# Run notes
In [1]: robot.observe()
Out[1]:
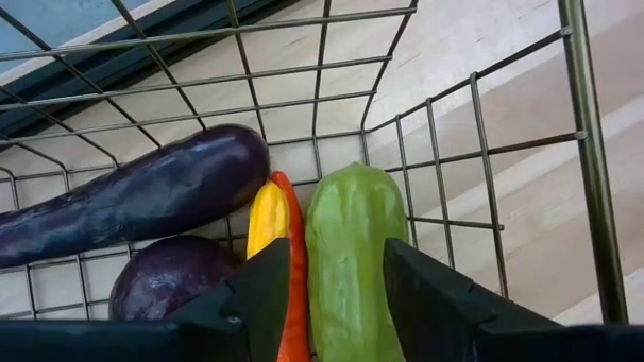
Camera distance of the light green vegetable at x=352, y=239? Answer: About 6 inches.
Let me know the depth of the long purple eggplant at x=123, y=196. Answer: About 6 inches.
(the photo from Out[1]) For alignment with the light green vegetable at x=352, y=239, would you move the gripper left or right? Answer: Right.
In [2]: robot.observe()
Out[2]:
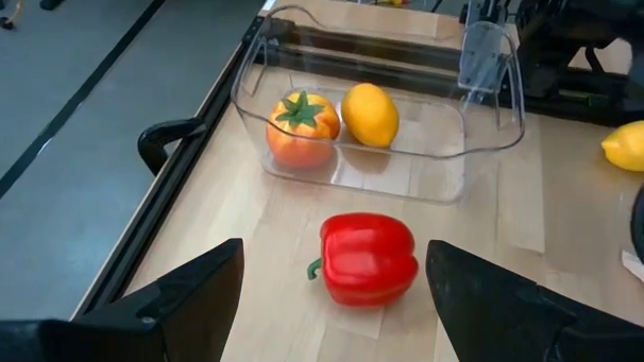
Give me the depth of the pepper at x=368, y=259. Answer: About 10 inches.
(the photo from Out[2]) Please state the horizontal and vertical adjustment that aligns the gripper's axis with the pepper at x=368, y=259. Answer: 1 inch right; 3 inches down.
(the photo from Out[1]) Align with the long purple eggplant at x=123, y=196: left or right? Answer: Left.
